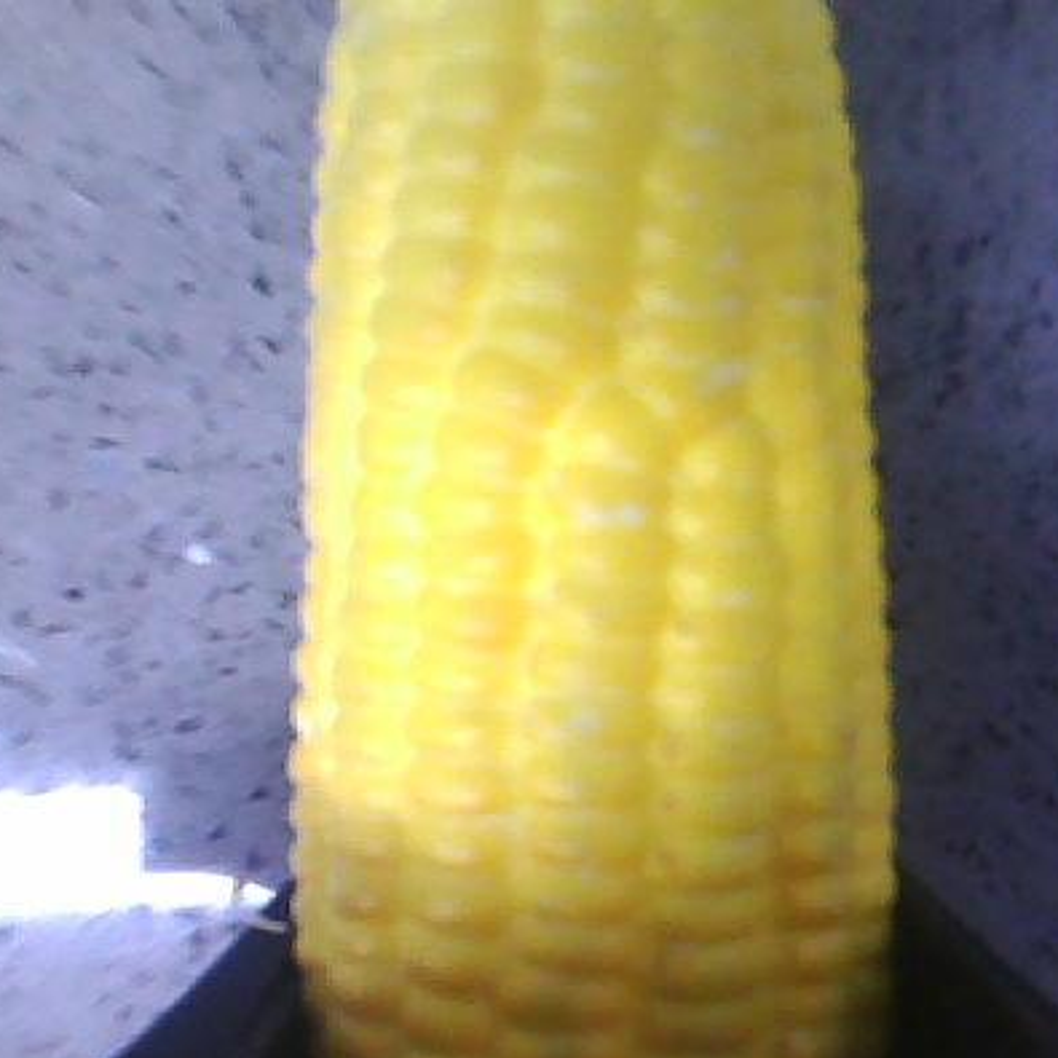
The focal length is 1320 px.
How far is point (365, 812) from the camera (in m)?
0.09
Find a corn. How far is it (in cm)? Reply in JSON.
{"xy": [590, 762], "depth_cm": 8.4}
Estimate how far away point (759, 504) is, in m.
0.09
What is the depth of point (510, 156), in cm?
8.6
